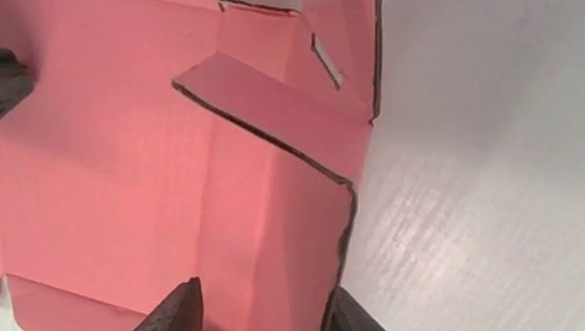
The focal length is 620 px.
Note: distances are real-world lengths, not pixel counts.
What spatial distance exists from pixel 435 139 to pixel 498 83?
0.074 ft

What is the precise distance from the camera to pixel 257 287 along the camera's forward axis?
0.209 m

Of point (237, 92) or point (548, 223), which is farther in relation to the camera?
point (548, 223)

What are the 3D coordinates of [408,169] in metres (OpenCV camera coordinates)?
(0.035, 0.001, 0.187)

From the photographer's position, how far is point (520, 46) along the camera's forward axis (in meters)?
0.168

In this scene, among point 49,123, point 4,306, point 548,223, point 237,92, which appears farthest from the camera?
point 4,306

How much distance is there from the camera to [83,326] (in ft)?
0.786

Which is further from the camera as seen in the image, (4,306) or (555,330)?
(4,306)

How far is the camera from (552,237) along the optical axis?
18.4 centimetres

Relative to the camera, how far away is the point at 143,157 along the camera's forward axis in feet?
0.674

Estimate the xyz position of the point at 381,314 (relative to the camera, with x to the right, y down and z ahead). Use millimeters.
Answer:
(30, 51, 207)

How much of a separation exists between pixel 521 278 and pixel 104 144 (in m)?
0.142

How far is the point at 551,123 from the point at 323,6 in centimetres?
7.0

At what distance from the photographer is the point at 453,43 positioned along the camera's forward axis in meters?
0.171

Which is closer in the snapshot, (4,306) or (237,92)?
(237,92)

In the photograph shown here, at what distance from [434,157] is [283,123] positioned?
0.072 m

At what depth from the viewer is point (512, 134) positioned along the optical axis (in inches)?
6.93

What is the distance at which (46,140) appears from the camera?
212 mm

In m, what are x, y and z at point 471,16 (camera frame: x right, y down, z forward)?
(0.047, -0.039, 0.168)

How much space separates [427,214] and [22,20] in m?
0.142

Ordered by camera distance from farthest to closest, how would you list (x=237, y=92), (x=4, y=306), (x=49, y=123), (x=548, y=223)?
(x=4, y=306) > (x=49, y=123) > (x=548, y=223) > (x=237, y=92)

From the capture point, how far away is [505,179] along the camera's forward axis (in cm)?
18.1

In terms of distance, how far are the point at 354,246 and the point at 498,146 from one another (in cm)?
5.4
